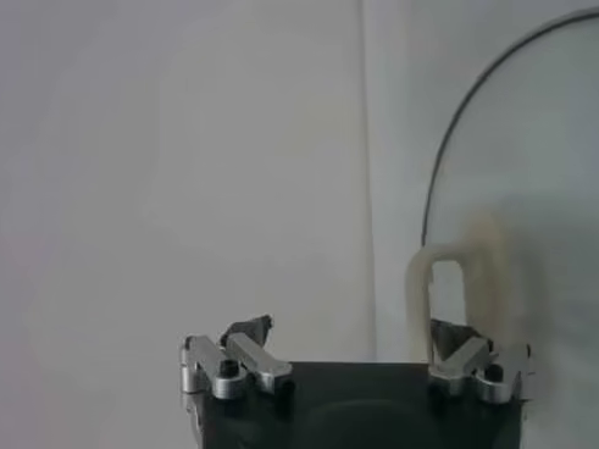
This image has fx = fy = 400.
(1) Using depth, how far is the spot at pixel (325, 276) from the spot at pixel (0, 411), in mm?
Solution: Close to 425mm.
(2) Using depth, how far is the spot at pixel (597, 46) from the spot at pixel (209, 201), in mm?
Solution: Close to 423mm.
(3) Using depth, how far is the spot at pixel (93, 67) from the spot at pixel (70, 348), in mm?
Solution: Close to 337mm.
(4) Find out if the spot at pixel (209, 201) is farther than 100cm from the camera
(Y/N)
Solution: N
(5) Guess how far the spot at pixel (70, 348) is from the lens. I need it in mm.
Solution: Looks like 512mm.
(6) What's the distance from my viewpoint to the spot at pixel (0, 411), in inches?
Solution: Roughly 20.3in.
